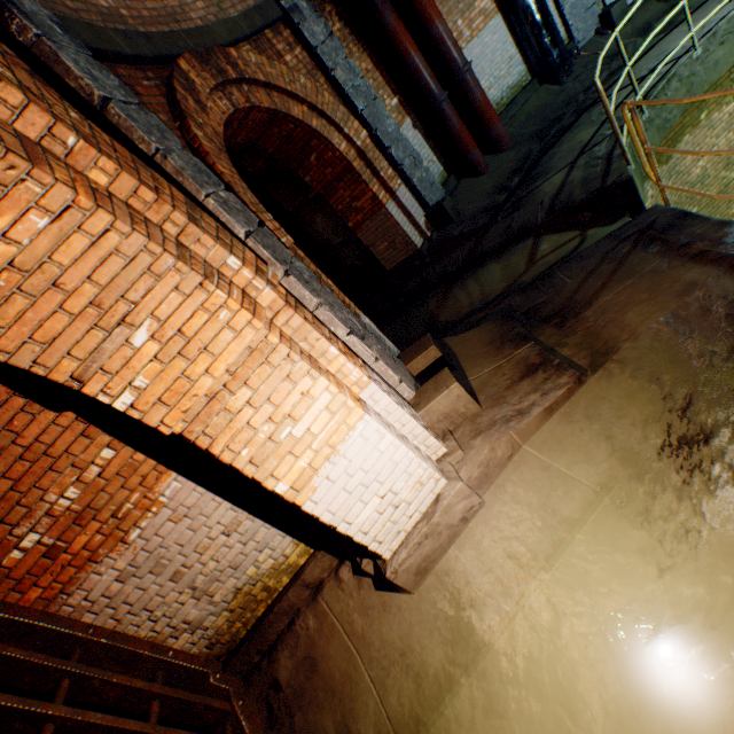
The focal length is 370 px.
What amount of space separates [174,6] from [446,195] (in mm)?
5473

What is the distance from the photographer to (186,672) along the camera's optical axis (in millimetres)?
3324

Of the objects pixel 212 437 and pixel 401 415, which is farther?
pixel 401 415

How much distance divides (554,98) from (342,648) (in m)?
10.8

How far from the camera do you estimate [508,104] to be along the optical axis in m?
8.58

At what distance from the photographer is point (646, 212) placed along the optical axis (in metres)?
4.34

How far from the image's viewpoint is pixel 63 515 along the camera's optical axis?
107 inches

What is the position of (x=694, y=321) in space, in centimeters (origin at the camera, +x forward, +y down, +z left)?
(309, -38, -276)

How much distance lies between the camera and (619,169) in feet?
17.1

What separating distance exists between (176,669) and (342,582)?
1.61 m

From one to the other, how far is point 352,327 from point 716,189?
336 inches

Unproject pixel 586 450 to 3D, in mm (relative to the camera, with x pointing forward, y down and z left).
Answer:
(3049, 691, -1825)

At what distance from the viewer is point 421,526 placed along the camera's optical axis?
10.3 feet

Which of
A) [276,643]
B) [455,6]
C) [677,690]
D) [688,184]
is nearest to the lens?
[677,690]

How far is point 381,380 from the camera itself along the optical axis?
338 cm

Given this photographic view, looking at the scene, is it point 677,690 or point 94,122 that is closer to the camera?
point 677,690

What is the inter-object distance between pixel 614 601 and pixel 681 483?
37.4 inches

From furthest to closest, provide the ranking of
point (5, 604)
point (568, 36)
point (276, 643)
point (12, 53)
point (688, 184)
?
1. point (568, 36)
2. point (688, 184)
3. point (276, 643)
4. point (5, 604)
5. point (12, 53)

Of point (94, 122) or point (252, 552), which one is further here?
point (252, 552)

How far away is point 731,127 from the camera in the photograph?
6.82m

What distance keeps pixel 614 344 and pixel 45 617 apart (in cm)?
525

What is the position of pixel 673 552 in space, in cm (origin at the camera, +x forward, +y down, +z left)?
(239, 121, -200)

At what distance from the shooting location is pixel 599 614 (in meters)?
2.45
